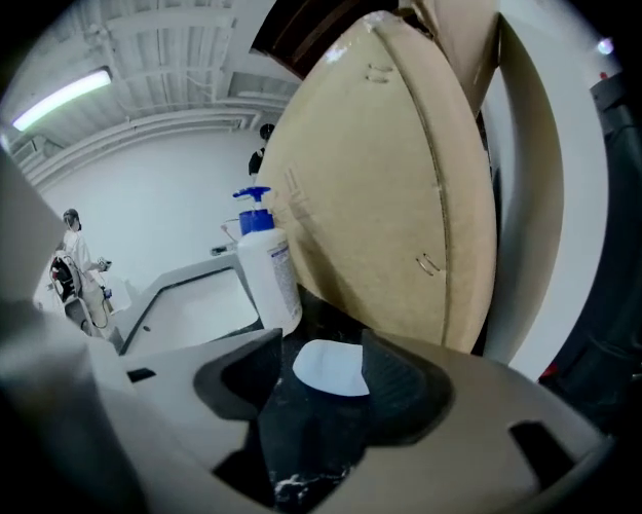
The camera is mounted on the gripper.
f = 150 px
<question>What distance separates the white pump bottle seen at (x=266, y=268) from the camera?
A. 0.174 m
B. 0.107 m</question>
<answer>A.</answer>
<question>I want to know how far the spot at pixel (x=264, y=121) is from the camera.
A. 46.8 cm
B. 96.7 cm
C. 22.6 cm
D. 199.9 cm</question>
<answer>D.</answer>
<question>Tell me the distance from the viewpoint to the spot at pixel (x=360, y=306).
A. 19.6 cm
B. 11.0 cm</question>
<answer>A.</answer>
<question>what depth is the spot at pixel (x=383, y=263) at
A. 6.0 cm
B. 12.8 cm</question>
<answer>B.</answer>
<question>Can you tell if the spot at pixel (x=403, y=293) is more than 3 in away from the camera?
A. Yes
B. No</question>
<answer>A.</answer>
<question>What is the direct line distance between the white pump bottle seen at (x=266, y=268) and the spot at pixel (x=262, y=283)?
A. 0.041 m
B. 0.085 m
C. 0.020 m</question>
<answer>C.</answer>
